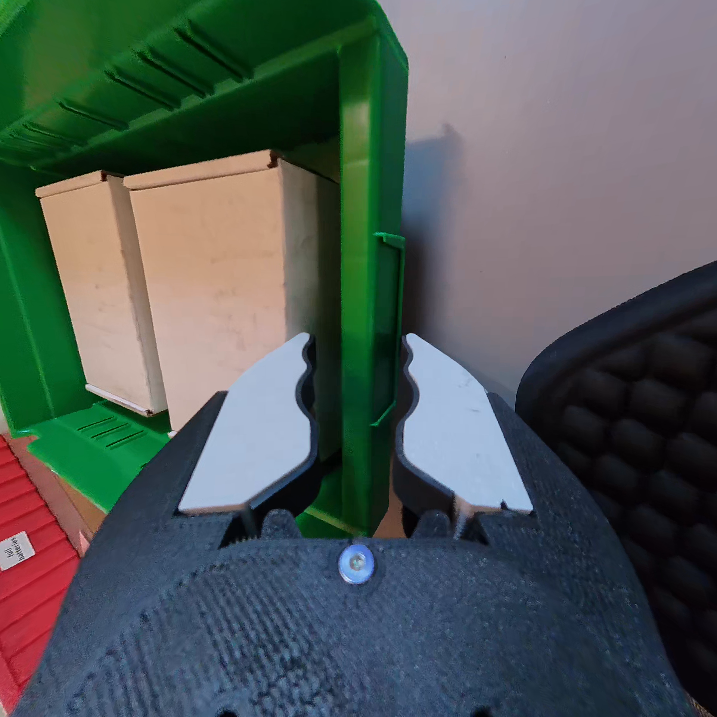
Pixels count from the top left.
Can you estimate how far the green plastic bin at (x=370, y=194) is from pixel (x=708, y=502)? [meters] ~0.157 m
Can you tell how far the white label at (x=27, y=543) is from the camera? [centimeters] ~41.0 cm
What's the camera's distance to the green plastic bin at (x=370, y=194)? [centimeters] ~10.3 cm
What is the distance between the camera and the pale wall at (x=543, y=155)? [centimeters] ~11.9 cm
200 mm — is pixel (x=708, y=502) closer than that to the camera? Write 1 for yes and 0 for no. 1
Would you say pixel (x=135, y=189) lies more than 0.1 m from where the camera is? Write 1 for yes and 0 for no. 1
